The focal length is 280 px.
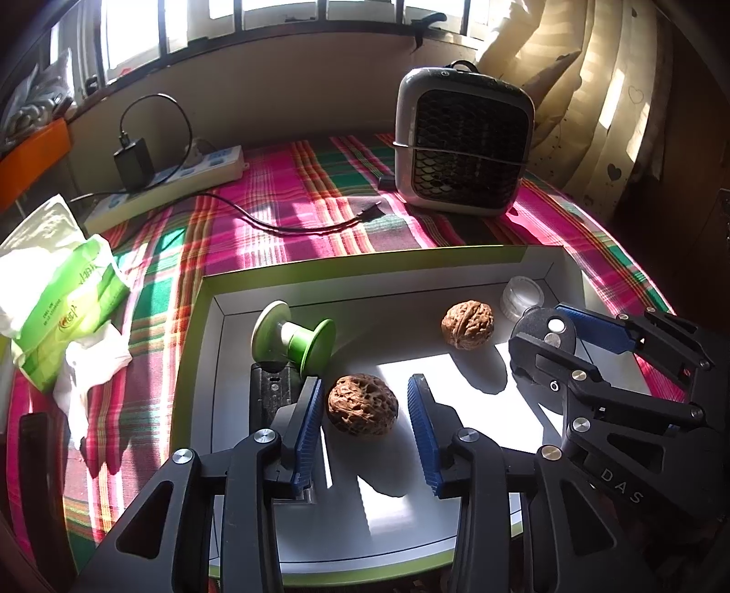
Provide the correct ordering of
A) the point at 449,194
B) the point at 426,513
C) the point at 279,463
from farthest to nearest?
the point at 449,194
the point at 426,513
the point at 279,463

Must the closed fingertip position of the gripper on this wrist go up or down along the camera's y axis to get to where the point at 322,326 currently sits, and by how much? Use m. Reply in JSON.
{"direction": "up", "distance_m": 0.028}

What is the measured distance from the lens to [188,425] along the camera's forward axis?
0.10 m

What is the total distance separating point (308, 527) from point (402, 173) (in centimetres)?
25.1

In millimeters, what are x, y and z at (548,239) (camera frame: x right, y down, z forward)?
(185, -71, 233)

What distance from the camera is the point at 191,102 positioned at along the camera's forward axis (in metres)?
0.31

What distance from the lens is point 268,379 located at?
118 millimetres

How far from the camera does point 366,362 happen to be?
148 millimetres

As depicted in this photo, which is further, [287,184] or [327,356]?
[287,184]

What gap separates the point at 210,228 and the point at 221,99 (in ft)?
1.01

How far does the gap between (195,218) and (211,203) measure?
27 mm

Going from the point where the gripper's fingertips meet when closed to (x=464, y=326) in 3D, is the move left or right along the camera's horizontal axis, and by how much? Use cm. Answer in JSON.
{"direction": "right", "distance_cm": 5.2}

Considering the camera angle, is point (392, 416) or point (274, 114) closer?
point (392, 416)

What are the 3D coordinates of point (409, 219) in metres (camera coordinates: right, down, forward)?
(0.038, -0.077, 0.229)

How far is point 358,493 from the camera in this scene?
4.15 inches

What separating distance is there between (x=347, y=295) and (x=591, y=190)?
84.9 centimetres

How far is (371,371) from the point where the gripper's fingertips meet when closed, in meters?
0.01

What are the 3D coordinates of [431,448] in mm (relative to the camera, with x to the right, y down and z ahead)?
(20, 42, 77)

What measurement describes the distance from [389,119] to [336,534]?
1.884 ft

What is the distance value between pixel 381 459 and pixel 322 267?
0.335 feet

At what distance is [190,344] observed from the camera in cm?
11.5

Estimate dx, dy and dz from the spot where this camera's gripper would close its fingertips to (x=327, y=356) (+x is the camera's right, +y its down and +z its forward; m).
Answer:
(-0.018, -0.012, 0.004)

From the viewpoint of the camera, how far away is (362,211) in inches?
9.20

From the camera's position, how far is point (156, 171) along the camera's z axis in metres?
0.36

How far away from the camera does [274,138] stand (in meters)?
0.41

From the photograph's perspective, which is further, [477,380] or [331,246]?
[331,246]

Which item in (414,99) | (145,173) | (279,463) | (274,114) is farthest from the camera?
(274,114)
